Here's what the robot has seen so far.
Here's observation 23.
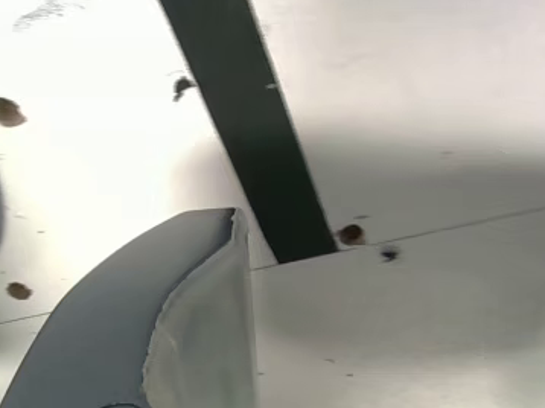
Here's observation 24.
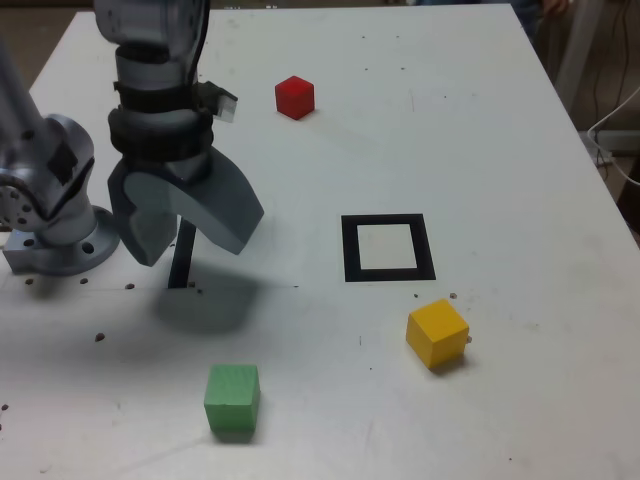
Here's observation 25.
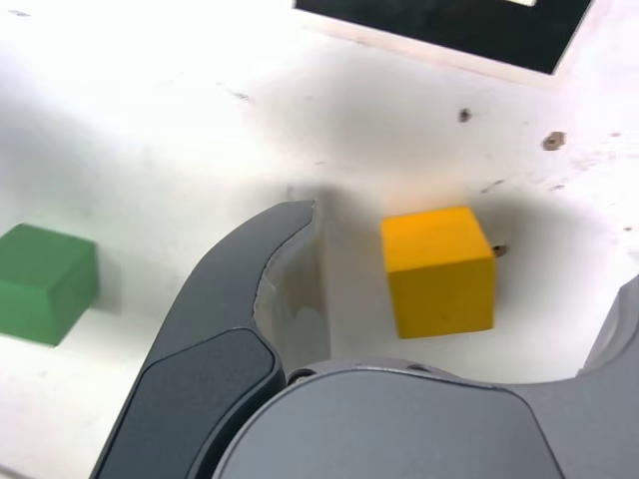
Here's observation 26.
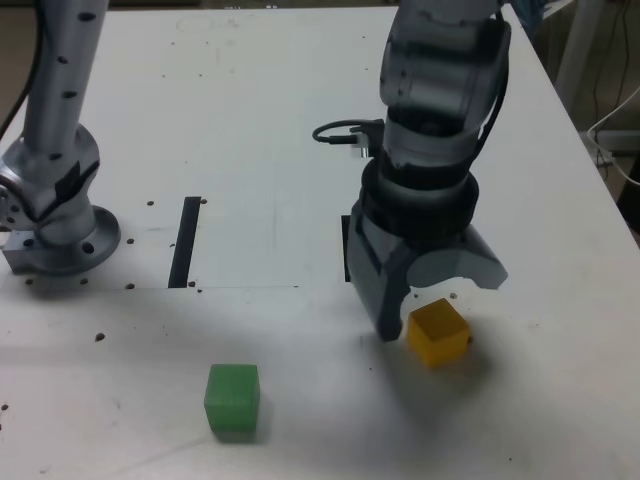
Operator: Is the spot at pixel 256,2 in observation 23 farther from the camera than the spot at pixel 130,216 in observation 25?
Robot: No.
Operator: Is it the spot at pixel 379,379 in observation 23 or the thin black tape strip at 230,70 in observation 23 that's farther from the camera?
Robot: The spot at pixel 379,379 in observation 23.
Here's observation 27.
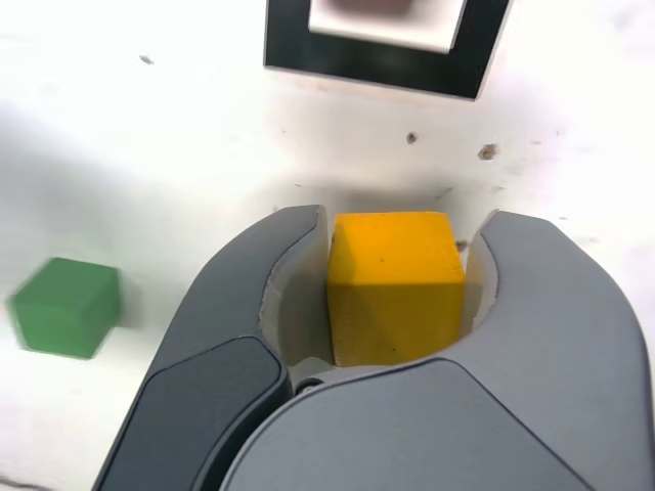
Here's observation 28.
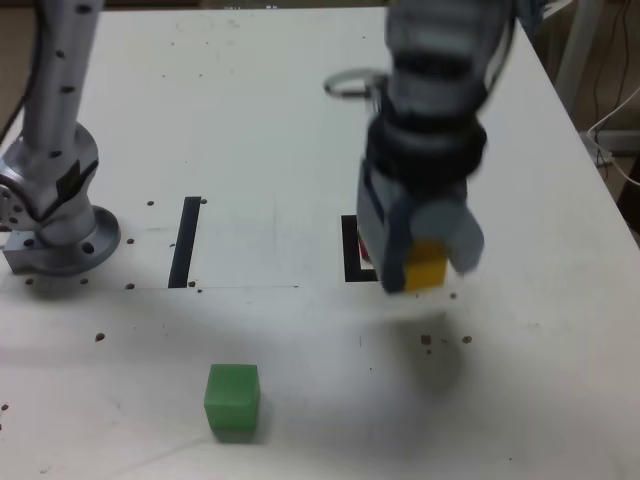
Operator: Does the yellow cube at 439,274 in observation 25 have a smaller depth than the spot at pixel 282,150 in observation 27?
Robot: Yes.
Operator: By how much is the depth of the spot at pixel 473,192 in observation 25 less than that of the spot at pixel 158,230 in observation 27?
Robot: 5.7 cm.
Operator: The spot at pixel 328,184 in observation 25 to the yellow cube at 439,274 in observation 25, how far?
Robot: 6.3 cm.
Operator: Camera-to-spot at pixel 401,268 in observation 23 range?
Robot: 18.7 cm.
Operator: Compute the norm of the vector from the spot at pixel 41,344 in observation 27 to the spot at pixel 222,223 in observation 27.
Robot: 12.7 cm.
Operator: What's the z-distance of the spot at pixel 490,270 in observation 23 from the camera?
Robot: 18.7 cm.
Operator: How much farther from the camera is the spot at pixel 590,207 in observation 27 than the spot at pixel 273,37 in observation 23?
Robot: 6.2 cm.
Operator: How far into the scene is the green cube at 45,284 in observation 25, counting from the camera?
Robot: 17.7 cm.
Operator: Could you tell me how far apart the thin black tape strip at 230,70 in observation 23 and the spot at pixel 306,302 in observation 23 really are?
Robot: 8.3 cm.
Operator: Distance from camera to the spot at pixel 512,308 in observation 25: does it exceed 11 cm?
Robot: Yes.
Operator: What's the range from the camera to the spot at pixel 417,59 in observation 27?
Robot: 17.3 cm.
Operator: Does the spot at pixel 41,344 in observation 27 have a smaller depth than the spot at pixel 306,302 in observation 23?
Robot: No.
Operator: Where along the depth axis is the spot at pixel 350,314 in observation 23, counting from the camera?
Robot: 20.0 cm.
